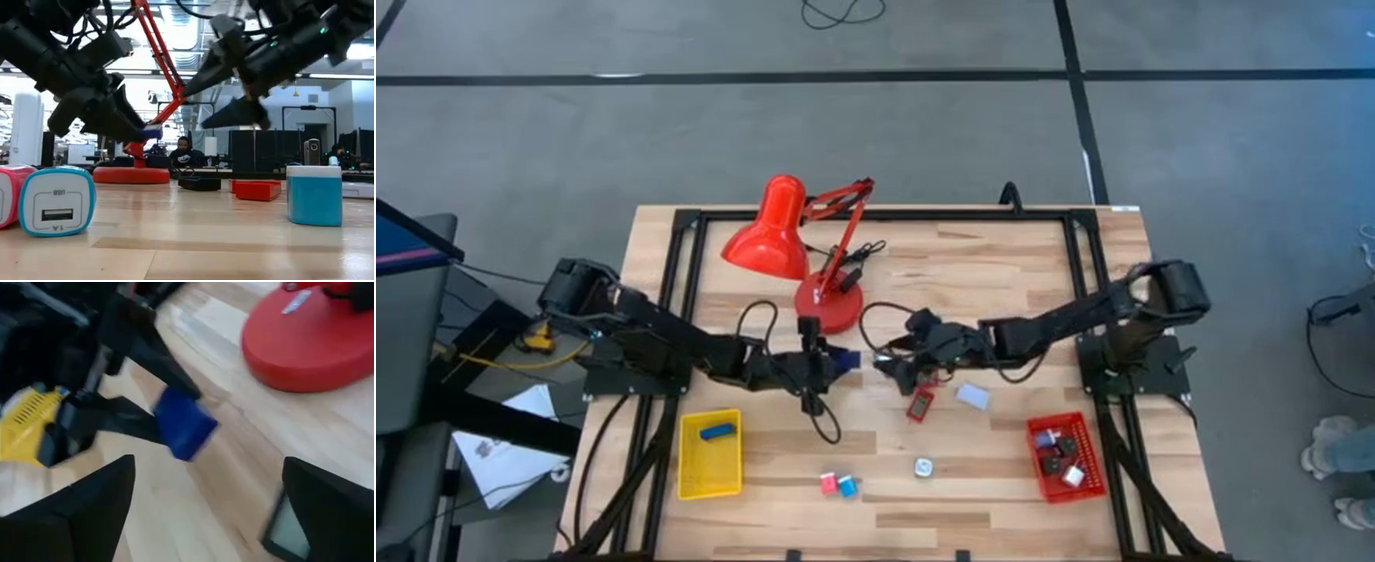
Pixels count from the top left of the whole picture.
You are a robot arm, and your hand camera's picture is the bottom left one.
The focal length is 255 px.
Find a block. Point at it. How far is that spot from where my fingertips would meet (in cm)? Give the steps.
Where the fingertips would meet: pixel (211, 467), depth ≈ 10.9 cm
Block: pixel (184, 424), depth ≈ 16.2 cm
Ahead = object depth - fingertip depth = 16.2 - 10.9 = 5.3 cm
Right of the fingertips ≈ -1.2 cm
Down from the fingertips ≈ -1.8 cm
Distance = √(ahead² + right² + down²) = √(5.3² + (-1.2)² + (-1.8)²) = 5.7 cm
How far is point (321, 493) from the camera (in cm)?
8.1
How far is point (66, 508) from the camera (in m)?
0.062
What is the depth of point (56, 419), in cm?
19.1
